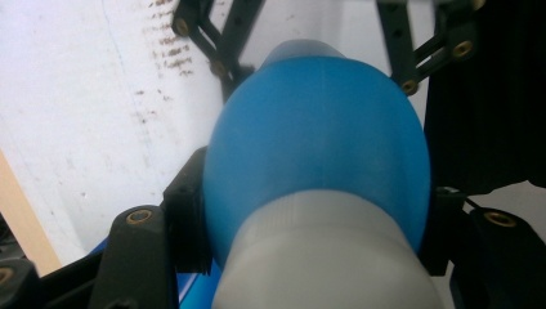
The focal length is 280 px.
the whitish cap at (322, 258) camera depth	48 millimeters
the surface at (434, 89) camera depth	370 millimeters
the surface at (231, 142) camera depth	75 millimeters
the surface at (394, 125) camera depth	74 millimeters
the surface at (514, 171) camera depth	381 millimeters
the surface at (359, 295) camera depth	44 millimeters
